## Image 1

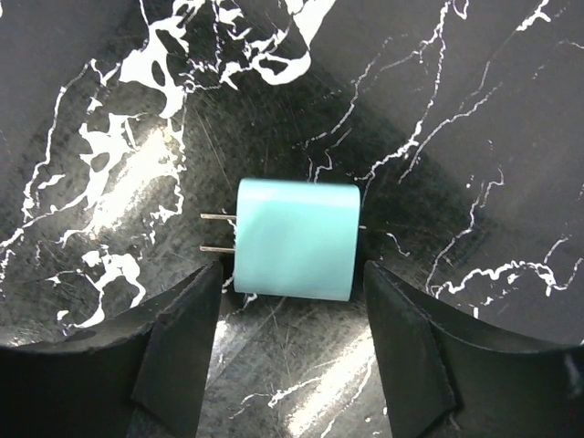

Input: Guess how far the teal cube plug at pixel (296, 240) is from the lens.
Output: 0.123 m
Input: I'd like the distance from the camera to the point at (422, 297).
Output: 0.101 m
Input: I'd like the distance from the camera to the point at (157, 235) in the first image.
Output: 0.151 m
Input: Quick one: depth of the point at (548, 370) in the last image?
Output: 0.046 m
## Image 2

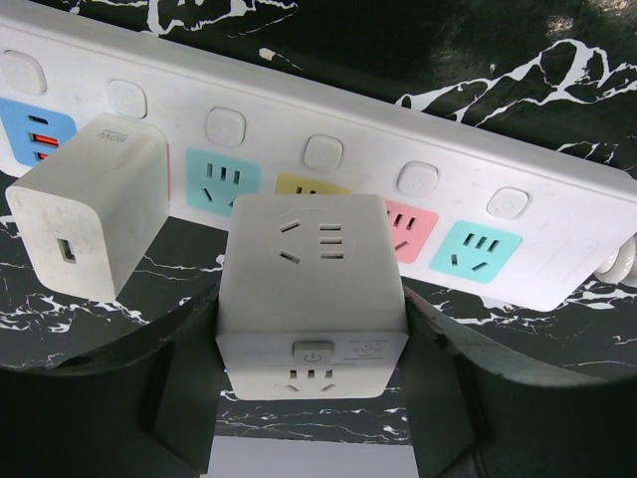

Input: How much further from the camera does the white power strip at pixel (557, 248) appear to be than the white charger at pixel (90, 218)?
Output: 0.053 m
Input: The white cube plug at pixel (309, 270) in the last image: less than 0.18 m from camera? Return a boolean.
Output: True
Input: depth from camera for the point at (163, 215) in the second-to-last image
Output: 0.149 m
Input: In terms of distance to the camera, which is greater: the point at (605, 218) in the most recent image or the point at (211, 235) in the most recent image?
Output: The point at (211, 235) in the most recent image
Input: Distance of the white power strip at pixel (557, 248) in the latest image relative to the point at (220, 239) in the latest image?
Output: 0.186 m
